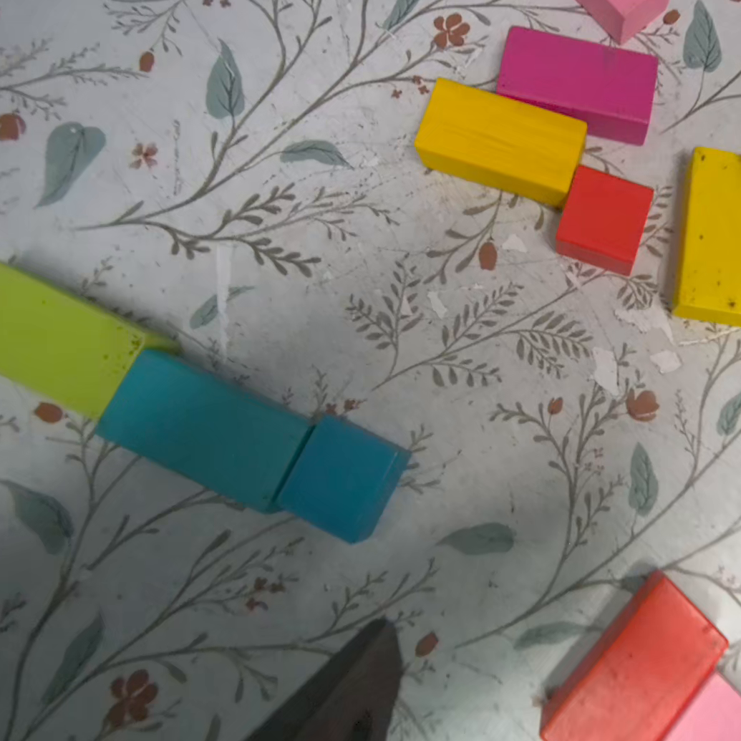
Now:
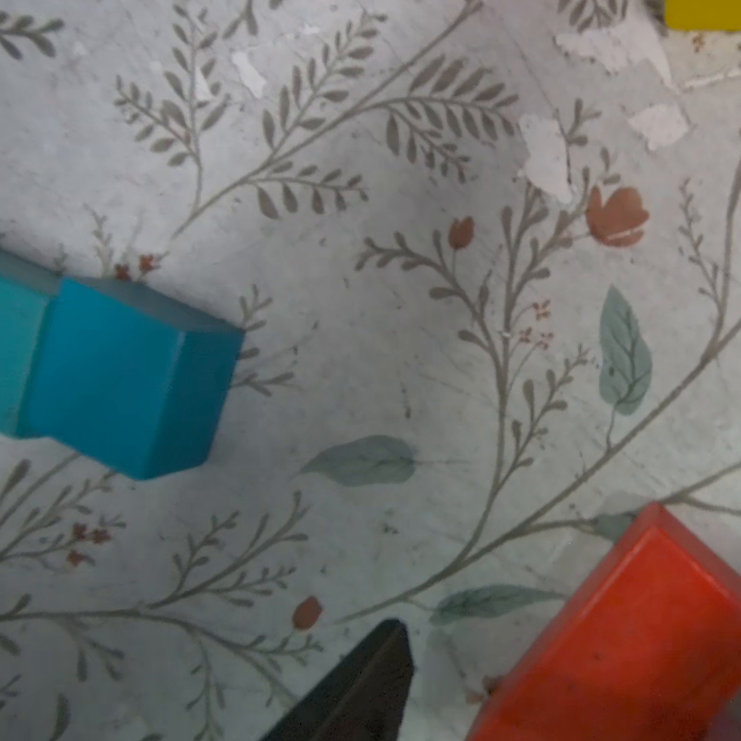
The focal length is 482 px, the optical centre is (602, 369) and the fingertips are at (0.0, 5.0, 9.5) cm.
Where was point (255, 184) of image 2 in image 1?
[431, 365]
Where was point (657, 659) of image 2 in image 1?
[665, 656]
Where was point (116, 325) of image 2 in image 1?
[353, 446]
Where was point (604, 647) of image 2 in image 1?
[634, 649]
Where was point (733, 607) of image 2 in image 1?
[704, 625]
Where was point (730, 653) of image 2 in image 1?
[705, 652]
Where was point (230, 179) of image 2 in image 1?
[415, 360]
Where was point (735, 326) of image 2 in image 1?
[703, 469]
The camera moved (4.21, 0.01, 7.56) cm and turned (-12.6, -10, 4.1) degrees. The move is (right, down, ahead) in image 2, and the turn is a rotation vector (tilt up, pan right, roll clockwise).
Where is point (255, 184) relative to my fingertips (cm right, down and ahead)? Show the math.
Match in image 1: (431, 365)
Lens distortion: small
With the camera's turn undone = (431, 365) rotated by (12.6, 10, -4.1) degrees = (515, 269)
Parallax in x = 515 - 255 = 260 px
Pixels from centre = 515 - 602 = -87 px
Depth = (focal length × move right - pixels from centre × move ahead) / parallax = (482 × 4.21 - (-87) × 7.56) / 260 = (2029.22 - (-657.72)) / 260 = 2686.94 / 260 = 10.3 cm
Right of the camera ≈ -7.5 cm
Down from the camera ≈ -3.7 cm
From the fingertips = (right, down, depth) - fingertips = (-7.5, -3.7, 10.3) - (0.0, 5.0, 9.5) = (-7.5, -8.7, 0.8) cm
Would the fingertips close on that exact spot? no
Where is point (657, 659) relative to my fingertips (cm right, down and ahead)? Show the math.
Match in image 1: (665, 656)
Lens distortion: small, but non-square pixels can throw off triangulation
Estimated depth ≈ 8.7 cm
Right of the camera ≈ 1.0 cm
Down from the camera ≈ 4.9 cm
From the fingertips = (right, down, depth) - fingertips = (1.0, 4.9, 8.7) - (0.0, 5.0, 9.5) = (1.0, -0.1, -0.8) cm
Would the fingertips close on that exact spot? yes
